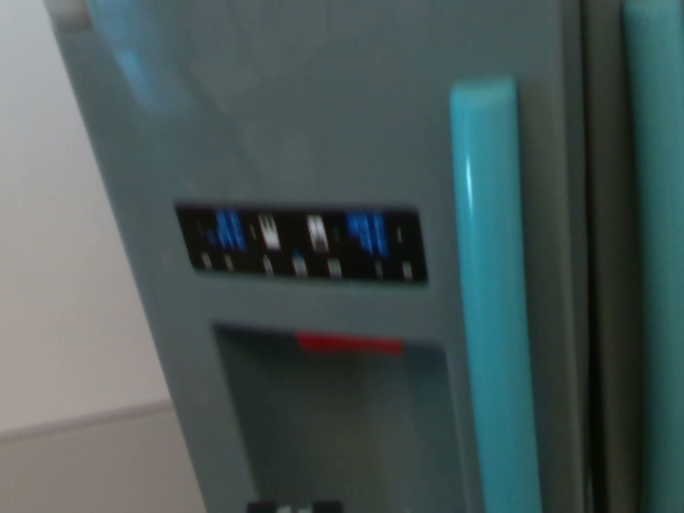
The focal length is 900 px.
- How far away from the viewer does the point at (346, 374) sit?
- Close to 35.8 centimeters.
- Between the point at (414, 143) and the point at (65, 218), what's closest to the camera?
- The point at (414, 143), it seems.
- How far does the camera sit from the point at (405, 108)?
- Roughly 25.7 centimeters from the viewpoint.
- The point at (221, 159) is how far from the camera?
- That's 28.7 centimeters.
- What's the range from the camera to the point at (411, 360)?
- About 34.4 centimeters.
- Please verify whether the lens is less than 70 centimeters from the point at (568, 475). (yes/no)
- Yes
